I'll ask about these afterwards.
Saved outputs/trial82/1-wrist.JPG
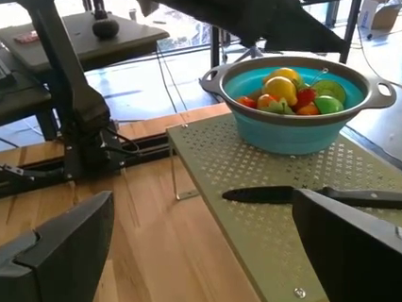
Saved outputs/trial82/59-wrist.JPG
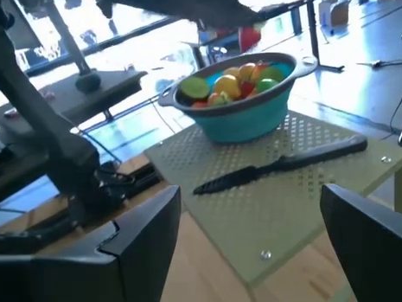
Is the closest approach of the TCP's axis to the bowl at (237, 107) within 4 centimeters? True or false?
True.
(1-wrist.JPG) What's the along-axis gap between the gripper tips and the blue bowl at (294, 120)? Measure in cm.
23.0 centimeters.
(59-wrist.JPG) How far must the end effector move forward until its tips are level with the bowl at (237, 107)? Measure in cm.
24.2 centimeters.
